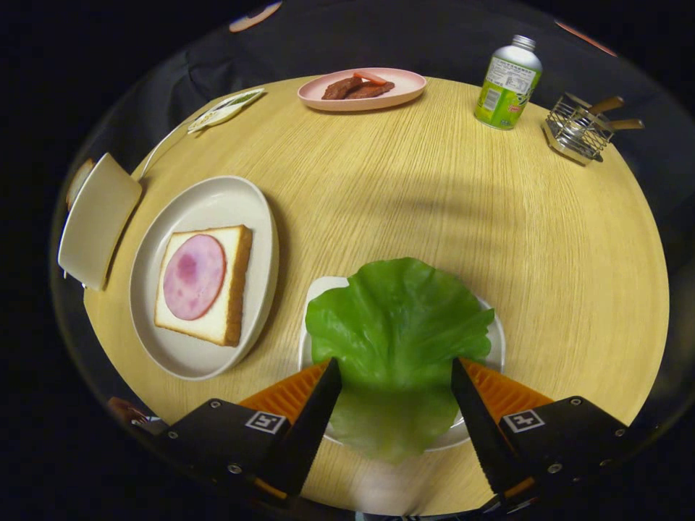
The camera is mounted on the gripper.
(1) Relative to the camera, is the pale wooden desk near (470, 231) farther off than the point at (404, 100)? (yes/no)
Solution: no
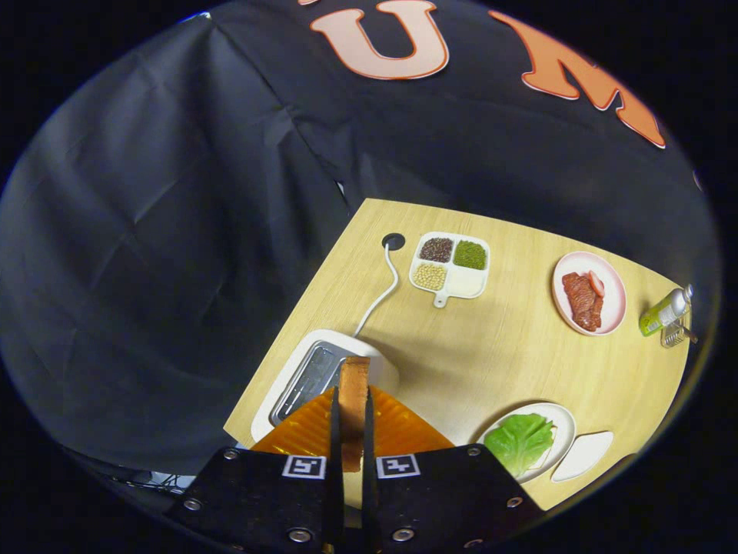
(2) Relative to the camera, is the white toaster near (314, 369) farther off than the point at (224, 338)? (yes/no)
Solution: no
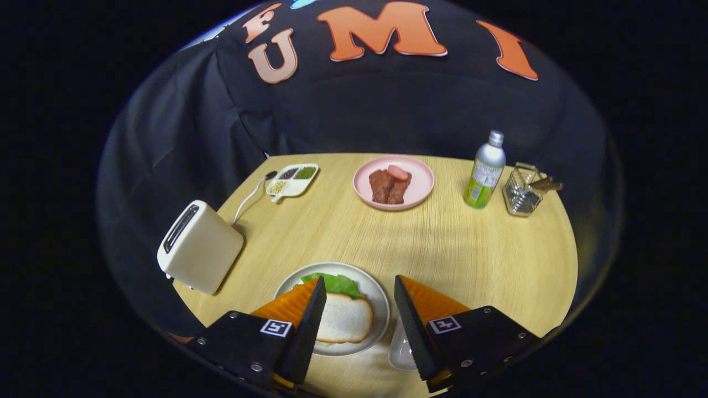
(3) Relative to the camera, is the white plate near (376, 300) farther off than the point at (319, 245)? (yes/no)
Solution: no
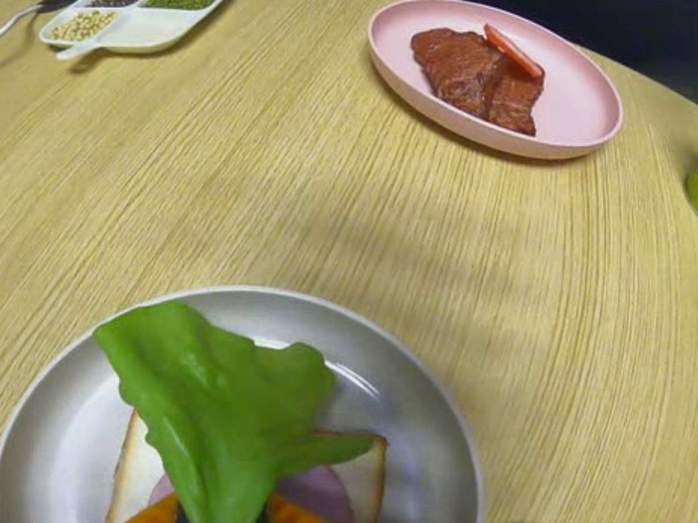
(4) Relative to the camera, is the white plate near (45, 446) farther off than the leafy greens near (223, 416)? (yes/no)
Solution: yes
